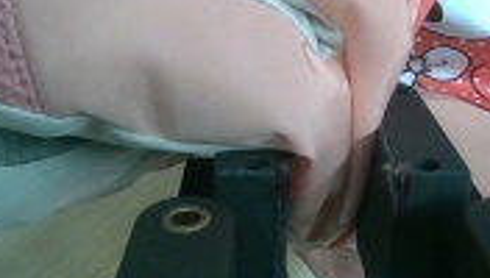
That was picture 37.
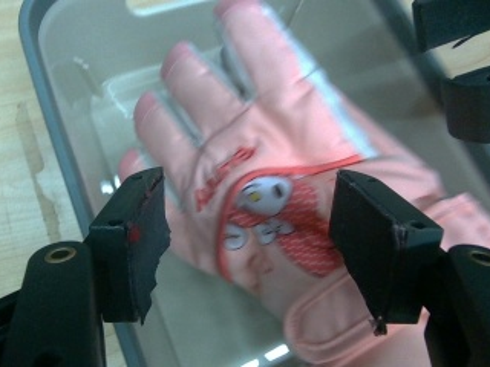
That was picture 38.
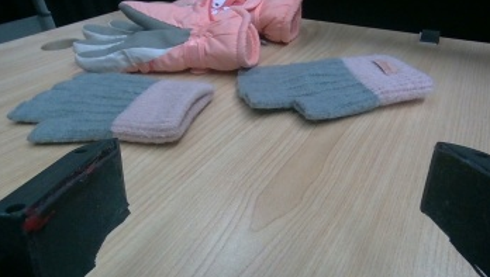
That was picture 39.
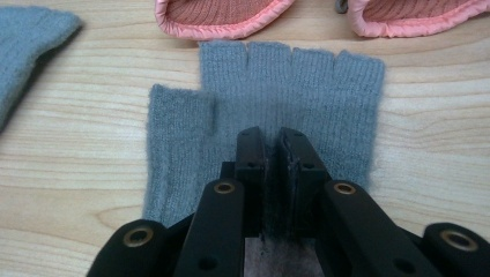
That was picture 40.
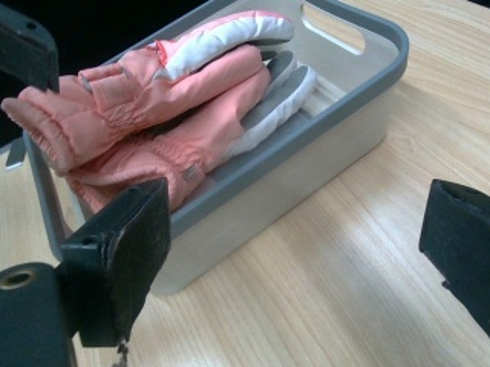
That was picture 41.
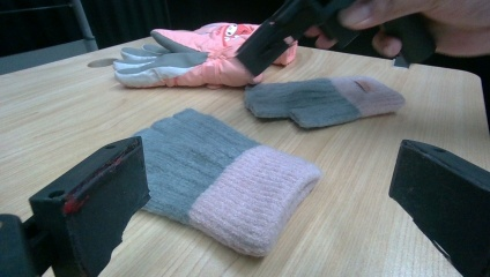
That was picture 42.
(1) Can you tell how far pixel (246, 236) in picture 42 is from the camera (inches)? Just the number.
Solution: 5
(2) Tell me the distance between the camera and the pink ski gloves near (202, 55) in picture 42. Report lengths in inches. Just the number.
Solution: 12
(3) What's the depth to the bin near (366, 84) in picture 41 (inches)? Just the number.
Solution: 8
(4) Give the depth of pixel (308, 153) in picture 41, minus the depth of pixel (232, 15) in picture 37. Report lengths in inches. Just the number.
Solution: 6
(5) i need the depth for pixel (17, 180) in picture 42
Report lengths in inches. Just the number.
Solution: 8
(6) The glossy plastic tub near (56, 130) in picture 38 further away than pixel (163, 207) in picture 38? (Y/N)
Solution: Y.
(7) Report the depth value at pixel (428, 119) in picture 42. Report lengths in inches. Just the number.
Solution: 10
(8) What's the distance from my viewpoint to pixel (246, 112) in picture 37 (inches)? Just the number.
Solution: 3
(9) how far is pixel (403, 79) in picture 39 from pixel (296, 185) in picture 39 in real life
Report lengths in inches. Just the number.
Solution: 6
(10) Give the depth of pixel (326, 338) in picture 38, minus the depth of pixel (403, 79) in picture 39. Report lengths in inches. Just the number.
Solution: -6
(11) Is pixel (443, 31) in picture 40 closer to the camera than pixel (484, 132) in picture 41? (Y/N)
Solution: Y.
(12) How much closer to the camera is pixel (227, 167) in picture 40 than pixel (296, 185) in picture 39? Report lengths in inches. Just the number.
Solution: 4
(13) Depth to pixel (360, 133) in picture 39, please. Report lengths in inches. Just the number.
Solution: 9
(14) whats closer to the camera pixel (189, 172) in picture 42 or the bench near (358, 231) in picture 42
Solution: bench near (358, 231) in picture 42
